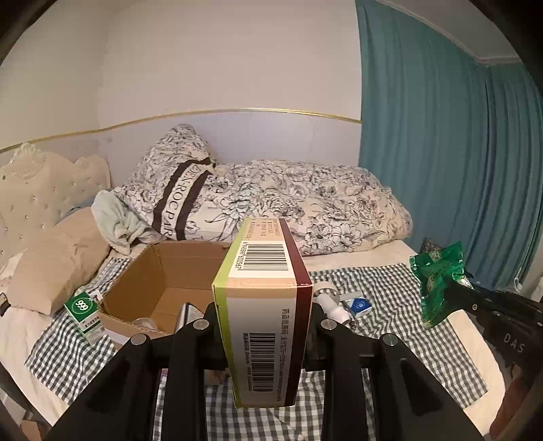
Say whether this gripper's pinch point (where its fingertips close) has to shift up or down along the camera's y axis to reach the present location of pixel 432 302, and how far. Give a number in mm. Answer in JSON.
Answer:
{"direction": "down", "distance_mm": 29}

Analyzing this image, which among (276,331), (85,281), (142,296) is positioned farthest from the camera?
(85,281)

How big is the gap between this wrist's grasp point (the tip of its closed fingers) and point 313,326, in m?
0.055

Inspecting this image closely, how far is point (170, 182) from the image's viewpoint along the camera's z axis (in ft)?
2.229

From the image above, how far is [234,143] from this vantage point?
1.289 metres

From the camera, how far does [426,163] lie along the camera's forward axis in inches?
49.66

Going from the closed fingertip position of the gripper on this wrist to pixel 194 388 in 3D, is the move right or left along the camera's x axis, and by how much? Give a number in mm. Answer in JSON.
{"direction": "left", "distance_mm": 19}

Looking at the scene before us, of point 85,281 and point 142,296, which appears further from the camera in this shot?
point 85,281

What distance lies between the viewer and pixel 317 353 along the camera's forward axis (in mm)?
67

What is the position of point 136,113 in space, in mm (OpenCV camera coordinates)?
(-977, -920, 1205)

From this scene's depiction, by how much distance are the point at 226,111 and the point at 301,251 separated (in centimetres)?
106.7

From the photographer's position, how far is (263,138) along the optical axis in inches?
50.07

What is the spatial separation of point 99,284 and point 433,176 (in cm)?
222.2

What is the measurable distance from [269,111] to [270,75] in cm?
26.2

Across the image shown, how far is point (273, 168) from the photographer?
90.3 centimetres

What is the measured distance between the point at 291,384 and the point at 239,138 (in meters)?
1.395

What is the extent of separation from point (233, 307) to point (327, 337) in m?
0.038

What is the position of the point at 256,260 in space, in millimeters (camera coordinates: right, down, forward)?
(-2, 10, 79)

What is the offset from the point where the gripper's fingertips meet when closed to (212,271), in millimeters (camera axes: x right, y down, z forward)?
(-128, 62, 383)

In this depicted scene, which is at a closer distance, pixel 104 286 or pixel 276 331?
pixel 276 331

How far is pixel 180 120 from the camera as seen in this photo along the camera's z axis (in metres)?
1.232

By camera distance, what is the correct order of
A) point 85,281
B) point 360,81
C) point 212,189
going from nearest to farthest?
point 85,281 → point 212,189 → point 360,81

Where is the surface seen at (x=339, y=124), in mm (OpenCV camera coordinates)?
(511, -725, 1196)

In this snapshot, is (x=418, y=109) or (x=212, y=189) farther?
(x=418, y=109)

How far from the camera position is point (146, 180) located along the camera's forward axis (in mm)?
834

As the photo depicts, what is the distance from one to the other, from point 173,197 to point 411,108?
1719mm

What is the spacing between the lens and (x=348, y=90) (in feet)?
3.562
